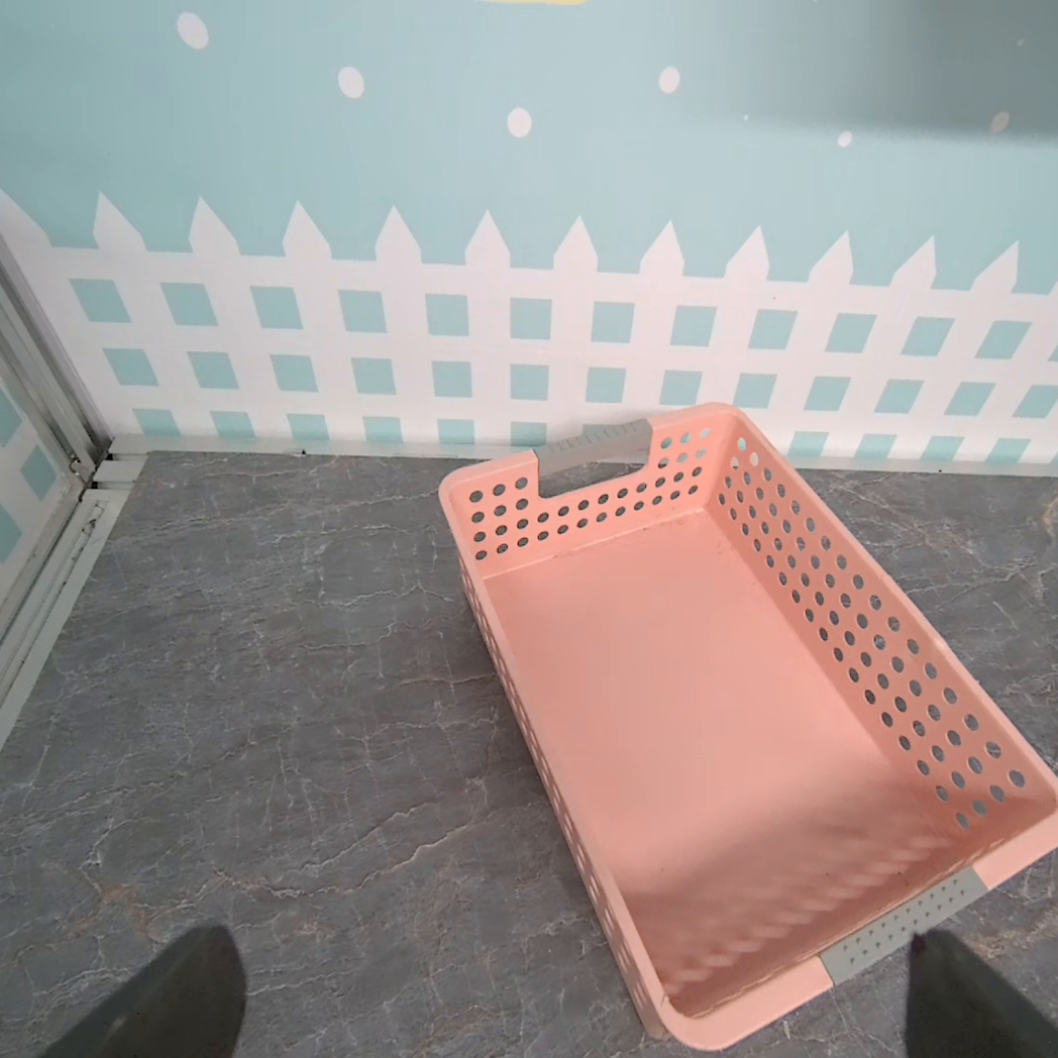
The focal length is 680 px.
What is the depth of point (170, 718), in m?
0.388
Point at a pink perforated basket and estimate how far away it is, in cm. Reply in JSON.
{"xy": [792, 779], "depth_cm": 38.5}
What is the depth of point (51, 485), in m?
0.530
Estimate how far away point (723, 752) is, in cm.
39.1
